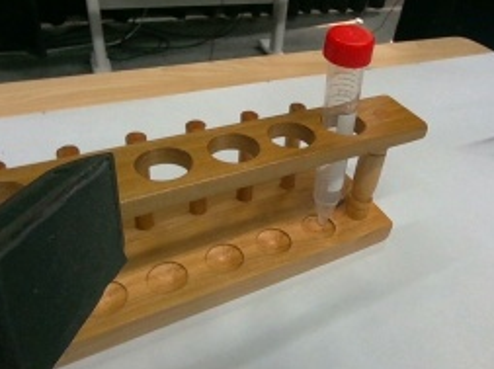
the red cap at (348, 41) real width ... 2 cm
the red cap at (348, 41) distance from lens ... 18 cm
